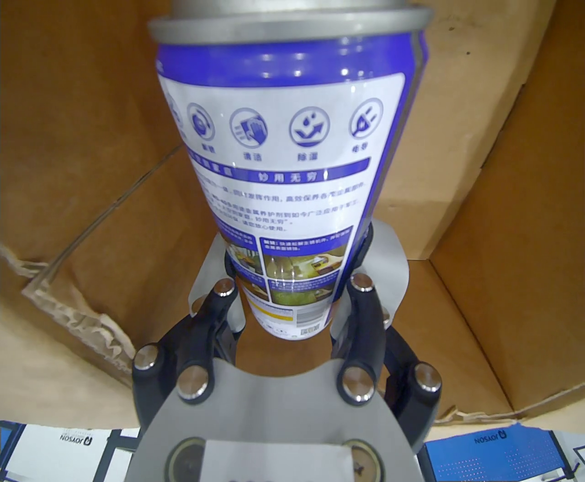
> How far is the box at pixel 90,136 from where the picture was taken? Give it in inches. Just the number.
2
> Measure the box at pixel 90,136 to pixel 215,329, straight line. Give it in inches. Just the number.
3
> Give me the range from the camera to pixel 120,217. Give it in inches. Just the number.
3
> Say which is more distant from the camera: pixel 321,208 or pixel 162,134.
pixel 162,134
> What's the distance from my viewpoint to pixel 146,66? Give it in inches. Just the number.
3
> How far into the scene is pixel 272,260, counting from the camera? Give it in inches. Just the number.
3
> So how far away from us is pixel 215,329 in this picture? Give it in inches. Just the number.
3
